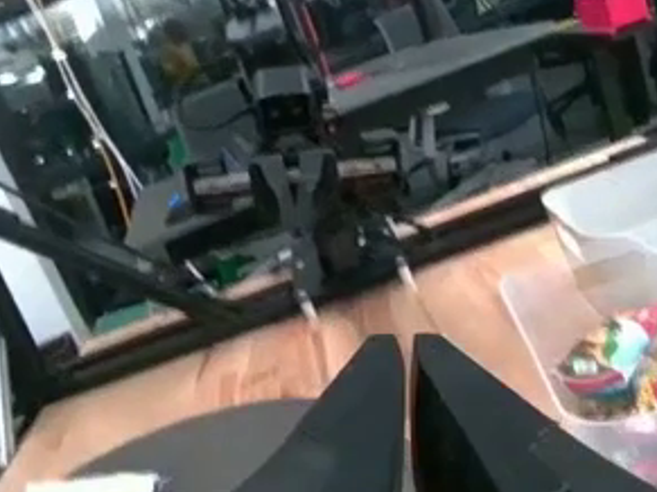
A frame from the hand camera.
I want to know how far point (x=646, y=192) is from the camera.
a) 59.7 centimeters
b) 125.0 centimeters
a) 59.7 centimeters
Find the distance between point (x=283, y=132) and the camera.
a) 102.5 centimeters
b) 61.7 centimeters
b) 61.7 centimeters
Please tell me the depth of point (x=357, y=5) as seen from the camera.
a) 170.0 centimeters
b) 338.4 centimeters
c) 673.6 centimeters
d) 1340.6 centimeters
b) 338.4 centimeters
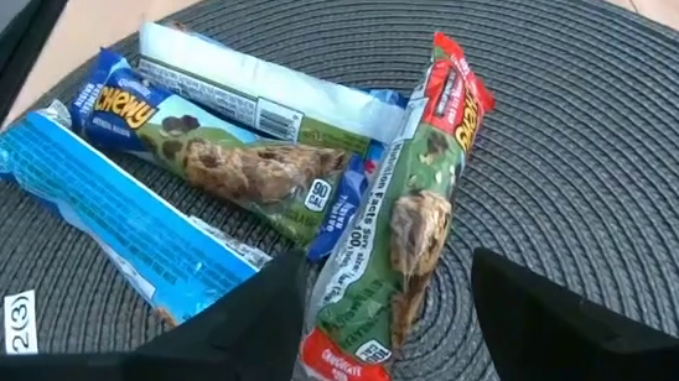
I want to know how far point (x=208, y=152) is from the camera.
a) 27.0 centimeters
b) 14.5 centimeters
b) 14.5 centimeters
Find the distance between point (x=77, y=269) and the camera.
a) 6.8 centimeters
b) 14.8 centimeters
b) 14.8 centimeters
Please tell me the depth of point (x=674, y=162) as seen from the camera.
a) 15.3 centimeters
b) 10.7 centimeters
a) 15.3 centimeters
